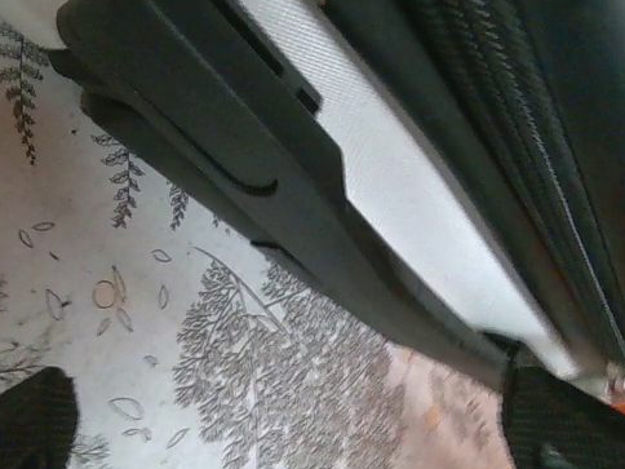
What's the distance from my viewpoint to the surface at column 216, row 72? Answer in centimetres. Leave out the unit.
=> 7.1
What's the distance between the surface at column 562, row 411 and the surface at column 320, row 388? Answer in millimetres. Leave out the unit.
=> 139
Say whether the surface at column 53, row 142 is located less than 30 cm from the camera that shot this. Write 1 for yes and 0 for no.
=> 1
